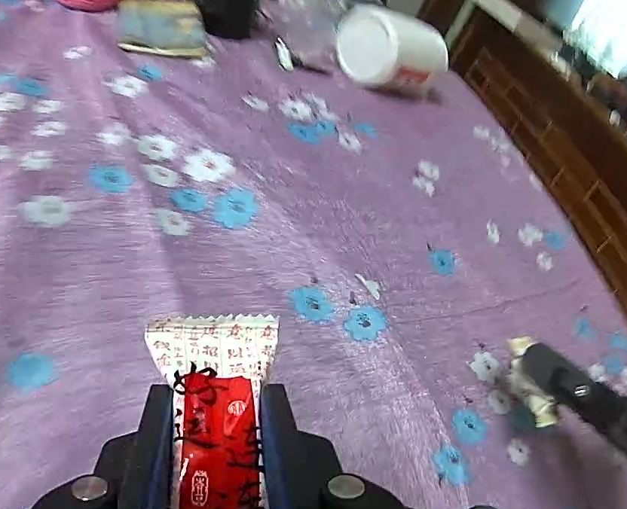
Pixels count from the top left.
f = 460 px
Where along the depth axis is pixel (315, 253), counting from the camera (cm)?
about 26.8 centimeters
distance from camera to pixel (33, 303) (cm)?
about 17.7 centimeters
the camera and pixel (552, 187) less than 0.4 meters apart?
nope
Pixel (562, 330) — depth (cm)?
about 36.0 centimeters
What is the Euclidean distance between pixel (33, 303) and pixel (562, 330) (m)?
about 0.391 meters
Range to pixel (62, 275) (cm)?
about 19.2 centimeters
